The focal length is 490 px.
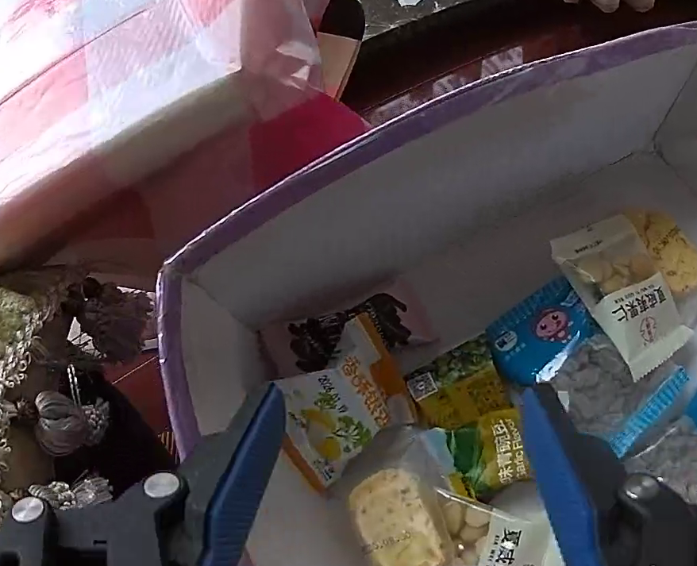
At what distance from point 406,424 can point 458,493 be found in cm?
4.3

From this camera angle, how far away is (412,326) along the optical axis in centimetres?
25.1

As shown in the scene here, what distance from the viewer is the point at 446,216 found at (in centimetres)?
24.9

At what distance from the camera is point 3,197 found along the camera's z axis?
156mm

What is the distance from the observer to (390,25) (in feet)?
2.955

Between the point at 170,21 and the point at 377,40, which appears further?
the point at 377,40

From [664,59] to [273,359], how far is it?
0.252 metres

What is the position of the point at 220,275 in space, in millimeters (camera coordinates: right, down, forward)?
(-50, -3, 187)

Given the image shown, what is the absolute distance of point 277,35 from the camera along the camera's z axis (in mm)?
170

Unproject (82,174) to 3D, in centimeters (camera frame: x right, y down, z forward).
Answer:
(-9.8, -3.8, 15.6)

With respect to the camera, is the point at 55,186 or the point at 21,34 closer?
the point at 55,186

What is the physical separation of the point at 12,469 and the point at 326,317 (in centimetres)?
16.6

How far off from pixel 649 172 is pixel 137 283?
0.312 m

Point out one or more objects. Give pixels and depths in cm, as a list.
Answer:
- purple-rimmed box (555,70): 17.9 cm
- checked desk cloth (24,9): 22.9 cm

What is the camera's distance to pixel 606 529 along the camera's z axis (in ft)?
0.208

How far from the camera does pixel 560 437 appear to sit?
88mm

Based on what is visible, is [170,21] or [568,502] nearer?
[568,502]

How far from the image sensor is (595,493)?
70 mm
